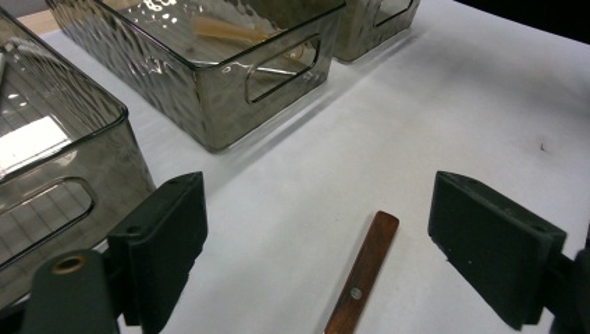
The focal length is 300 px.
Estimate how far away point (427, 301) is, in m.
0.179
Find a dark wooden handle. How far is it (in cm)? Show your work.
Location: (363, 274)
Opposite edges: (350, 271), (373, 281)
Span in pixels = √((373 − 350)² + (281 − 271)²) = 25 px
Actual span ≈ 1.5 cm
Depth = focal length × actual span / span in pixels = 300 × 1.5 / 25 = 18.0 cm
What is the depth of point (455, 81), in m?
0.331
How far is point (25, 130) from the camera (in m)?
0.229
